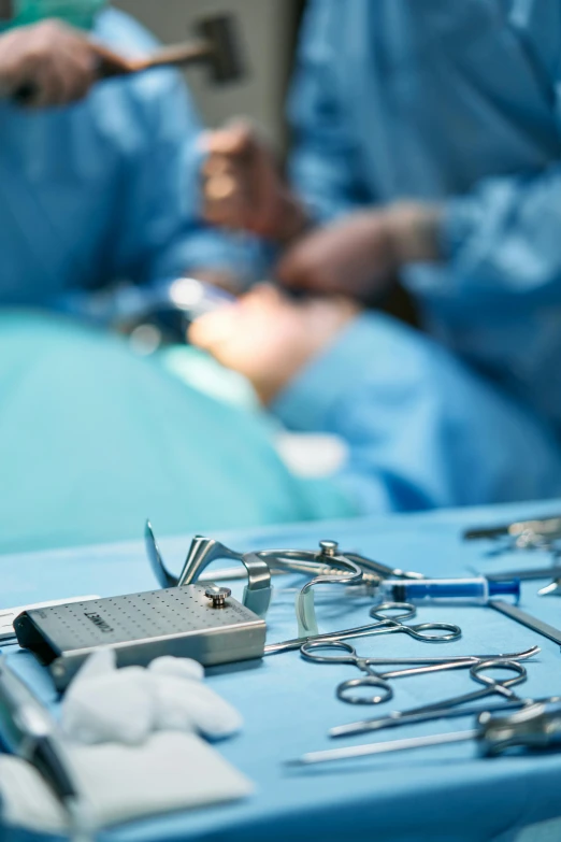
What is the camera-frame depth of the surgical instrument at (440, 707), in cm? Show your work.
Edge pixels: (328, 735), (524, 700)
True size across the view ≈ 10.9 cm
Size in pixels = √((524 - 328)² + (735 - 700)²) = 199 px
Focal length ≈ 950 px
Depth = focal length × true size / size in pixels = 950 × 10.9 / 199 = 52.0 cm
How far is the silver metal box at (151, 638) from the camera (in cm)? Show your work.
Edge pixels: (37, 655), (262, 617)
True size across the view ≈ 14.0 cm
Size in pixels = √((262 - 37)² + (655 - 617)²) = 228 px
Depth = focal length × true size / size in pixels = 950 × 14.0 / 228 = 58.3 cm
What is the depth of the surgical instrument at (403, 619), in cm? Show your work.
Edge pixels: (359, 627), (461, 635)
True size across the view ≈ 7.0 cm
Size in pixels = √((461 - 359)² + (635 - 627)²) = 102 px
Depth = focal length × true size / size in pixels = 950 × 7.0 / 102 = 65.2 cm
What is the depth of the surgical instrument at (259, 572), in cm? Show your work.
Edge pixels: (148, 556), (380, 579)
True size across the view ≈ 17.1 cm
Size in pixels = √((380 - 148)² + (579 - 556)²) = 233 px
Depth = focal length × true size / size in pixels = 950 × 17.1 / 233 = 69.7 cm
